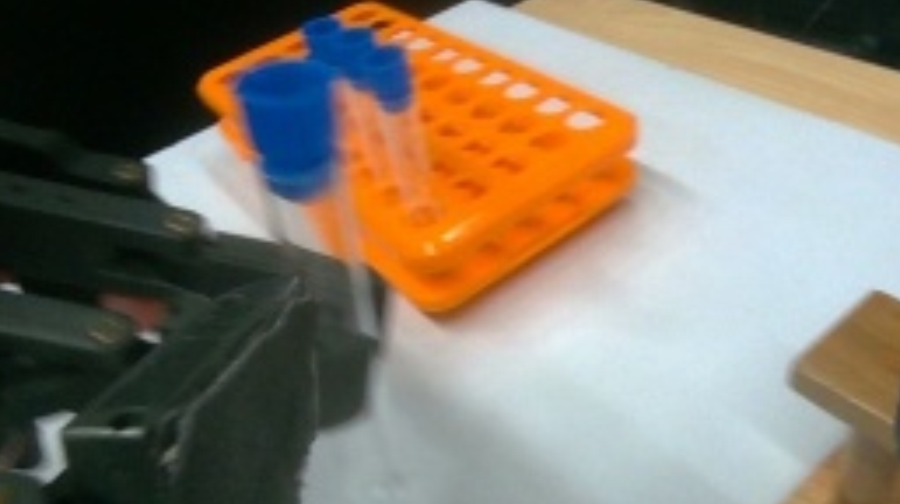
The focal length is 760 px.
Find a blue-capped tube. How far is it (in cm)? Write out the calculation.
Position in the image: (281, 89)
Endpoints: (263, 208), (349, 193)
Size in the image = √((349 - 263)² + (208 - 193)²) = 87 px
Actual size ≈ 1.5 cm
Depth = focal length · actual size / size in the image = 760 · 1.5 / 87 = 13.1 cm
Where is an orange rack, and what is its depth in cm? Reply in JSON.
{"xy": [530, 141], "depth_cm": 33.8}
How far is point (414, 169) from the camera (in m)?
0.284
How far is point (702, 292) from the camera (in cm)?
31.9
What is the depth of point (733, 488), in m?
0.251
